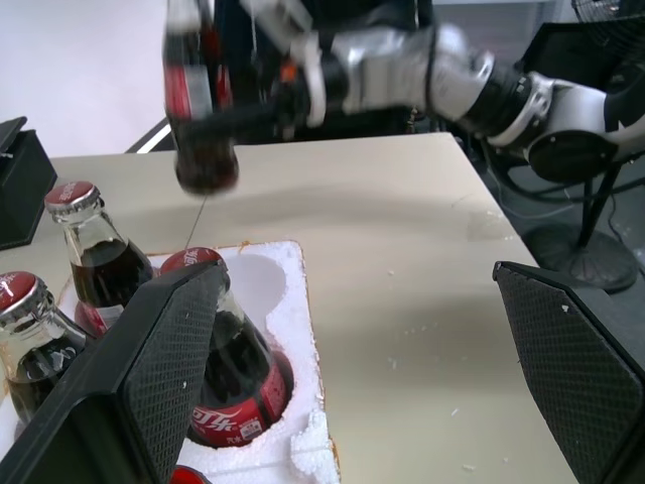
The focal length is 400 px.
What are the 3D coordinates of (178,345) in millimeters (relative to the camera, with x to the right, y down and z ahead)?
(-26, 19, 74)

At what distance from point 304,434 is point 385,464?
11.5 centimetres

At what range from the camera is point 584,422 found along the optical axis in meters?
0.07

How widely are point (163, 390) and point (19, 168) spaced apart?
1.989 ft

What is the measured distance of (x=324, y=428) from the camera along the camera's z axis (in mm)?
189

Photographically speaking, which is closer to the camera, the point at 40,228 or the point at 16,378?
the point at 16,378

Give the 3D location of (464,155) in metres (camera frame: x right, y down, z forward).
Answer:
(0.229, -0.138, 0.630)

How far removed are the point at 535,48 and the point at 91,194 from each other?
4.124ft

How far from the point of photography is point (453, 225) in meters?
0.48

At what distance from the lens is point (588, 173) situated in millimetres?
330

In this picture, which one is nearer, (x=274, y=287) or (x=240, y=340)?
(x=240, y=340)

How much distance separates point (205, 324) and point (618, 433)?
0.256 feet

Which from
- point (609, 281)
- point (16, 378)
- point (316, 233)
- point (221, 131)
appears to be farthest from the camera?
point (609, 281)

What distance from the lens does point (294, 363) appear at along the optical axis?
0.23 meters

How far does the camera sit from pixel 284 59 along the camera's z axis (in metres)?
0.30

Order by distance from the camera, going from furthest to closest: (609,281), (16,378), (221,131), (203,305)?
(609,281), (221,131), (16,378), (203,305)

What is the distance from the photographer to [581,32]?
3.388 feet

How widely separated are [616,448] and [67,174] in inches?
30.70

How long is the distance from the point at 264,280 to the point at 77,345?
0.411 ft

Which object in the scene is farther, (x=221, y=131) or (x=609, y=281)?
(x=609, y=281)

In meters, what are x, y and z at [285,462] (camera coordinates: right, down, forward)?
(-0.016, 0.102, 0.182)

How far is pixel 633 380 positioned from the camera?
0.06 meters

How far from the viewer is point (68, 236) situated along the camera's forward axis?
231 mm
